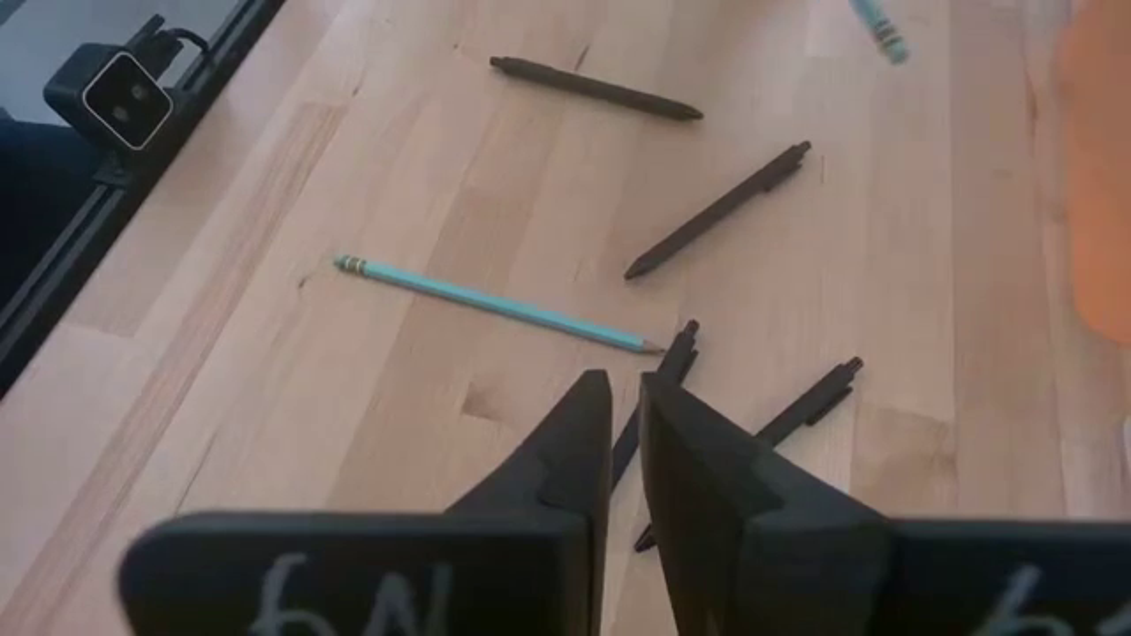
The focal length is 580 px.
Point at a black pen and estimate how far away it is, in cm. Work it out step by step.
Location: (523, 69)
Endpoints: (490, 60), (701, 118)
Span in pixels = √((701 - 490)² + (118 - 60)²) = 219 px
Real span ≈ 14.6 cm
Depth = focal length × real span / span in pixels = 580 × 14.6 / 219 = 38.7 cm
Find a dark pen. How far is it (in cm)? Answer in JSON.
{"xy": [831, 391], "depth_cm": 28.1}
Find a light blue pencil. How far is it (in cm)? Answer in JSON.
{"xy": [508, 308], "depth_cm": 30.5}
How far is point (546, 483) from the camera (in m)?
0.066
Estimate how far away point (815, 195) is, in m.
0.338
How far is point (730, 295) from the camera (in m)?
0.310
